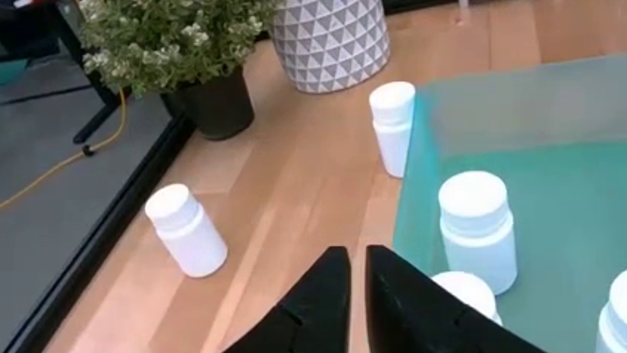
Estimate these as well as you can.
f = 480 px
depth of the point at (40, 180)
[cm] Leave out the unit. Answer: 277.5
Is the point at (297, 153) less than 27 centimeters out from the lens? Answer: nope
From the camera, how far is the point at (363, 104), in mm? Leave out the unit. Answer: 515
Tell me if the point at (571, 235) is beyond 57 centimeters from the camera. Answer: nope
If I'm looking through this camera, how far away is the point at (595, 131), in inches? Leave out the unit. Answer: 14.4
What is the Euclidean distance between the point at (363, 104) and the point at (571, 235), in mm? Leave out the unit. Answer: 258
